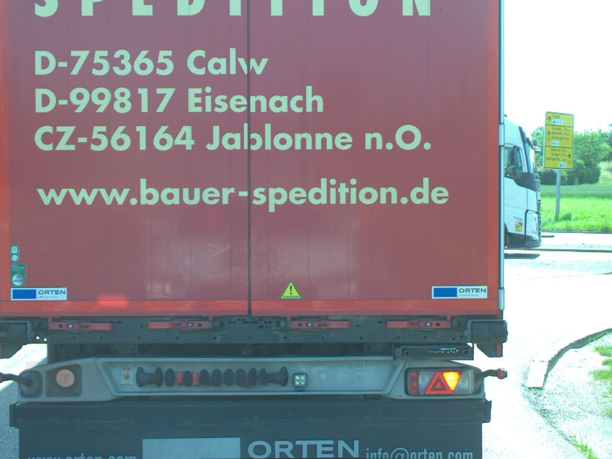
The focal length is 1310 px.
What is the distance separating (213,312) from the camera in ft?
21.3

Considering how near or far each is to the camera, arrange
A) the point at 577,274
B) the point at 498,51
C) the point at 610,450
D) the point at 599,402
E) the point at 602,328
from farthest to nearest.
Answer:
the point at 577,274 > the point at 602,328 > the point at 599,402 > the point at 610,450 > the point at 498,51

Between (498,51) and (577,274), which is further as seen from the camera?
(577,274)

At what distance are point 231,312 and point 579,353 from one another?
7.35m

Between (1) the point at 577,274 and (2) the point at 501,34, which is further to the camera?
(1) the point at 577,274

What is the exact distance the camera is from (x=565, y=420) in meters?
9.48

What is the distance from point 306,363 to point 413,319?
2.23 m

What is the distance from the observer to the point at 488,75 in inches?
255

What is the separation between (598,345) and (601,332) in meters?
1.21

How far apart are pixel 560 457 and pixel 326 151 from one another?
272 cm

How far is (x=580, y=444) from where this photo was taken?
8664 mm

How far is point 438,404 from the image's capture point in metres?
6.71

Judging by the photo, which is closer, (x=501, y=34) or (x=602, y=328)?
(x=501, y=34)

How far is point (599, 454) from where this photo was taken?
8340mm

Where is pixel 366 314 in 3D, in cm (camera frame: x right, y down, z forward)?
(30, 42, 646)

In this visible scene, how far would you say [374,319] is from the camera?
650 cm

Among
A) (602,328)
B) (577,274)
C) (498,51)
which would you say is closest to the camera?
(498,51)

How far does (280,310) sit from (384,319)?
0.52 metres

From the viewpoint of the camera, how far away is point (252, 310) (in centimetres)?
645

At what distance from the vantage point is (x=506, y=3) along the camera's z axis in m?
6.44

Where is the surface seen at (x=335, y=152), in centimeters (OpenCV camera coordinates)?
(15, -39, 670)

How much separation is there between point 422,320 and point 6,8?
256cm

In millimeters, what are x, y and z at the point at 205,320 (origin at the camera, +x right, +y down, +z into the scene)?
(-501, 452, 6542)
